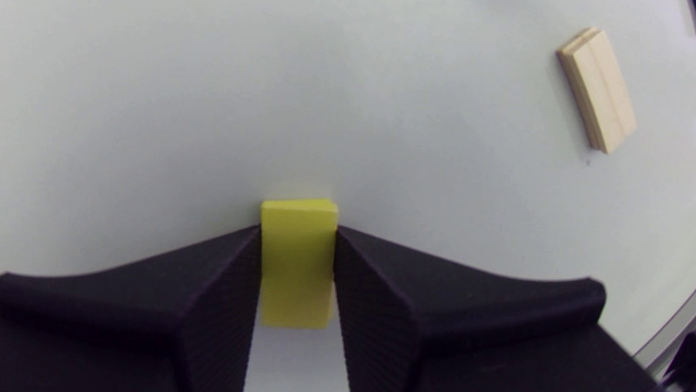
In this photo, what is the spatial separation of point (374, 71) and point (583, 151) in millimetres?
84

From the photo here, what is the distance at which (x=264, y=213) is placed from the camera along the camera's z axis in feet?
0.409

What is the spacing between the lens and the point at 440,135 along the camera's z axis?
0.110 m

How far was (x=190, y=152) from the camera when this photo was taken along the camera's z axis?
0.346 feet

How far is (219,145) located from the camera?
0.347ft

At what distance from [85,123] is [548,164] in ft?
0.518

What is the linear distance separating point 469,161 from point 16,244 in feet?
0.592

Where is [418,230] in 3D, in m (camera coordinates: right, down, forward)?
(0.023, 0.011, 0.120)

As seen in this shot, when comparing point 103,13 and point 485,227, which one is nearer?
point 103,13

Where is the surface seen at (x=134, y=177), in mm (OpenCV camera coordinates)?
(-68, -4, 107)

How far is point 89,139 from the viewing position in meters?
0.101

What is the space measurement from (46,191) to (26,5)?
7.1 centimetres

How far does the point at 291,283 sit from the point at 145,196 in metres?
0.060

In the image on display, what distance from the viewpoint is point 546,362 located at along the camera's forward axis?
48 millimetres

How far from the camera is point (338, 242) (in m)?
0.124

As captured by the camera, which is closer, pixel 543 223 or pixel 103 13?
pixel 103 13

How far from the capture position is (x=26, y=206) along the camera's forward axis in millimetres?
107

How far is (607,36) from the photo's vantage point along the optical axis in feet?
0.344

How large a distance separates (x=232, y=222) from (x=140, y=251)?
0.037 metres

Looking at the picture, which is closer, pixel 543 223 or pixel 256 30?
pixel 256 30

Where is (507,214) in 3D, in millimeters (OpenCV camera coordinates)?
(55, 8, 121)
